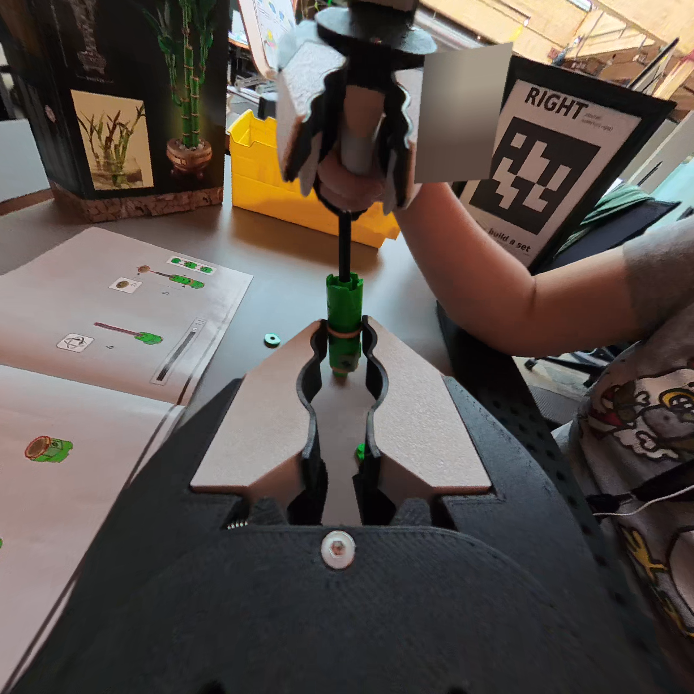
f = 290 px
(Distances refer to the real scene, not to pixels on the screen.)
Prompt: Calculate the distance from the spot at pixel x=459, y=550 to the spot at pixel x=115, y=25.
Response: 43.8 centimeters

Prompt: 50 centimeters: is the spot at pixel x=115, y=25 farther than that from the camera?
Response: no

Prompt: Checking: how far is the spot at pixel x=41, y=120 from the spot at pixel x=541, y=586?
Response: 46.5 centimeters

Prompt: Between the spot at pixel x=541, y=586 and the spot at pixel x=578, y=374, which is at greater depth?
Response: the spot at pixel x=578, y=374

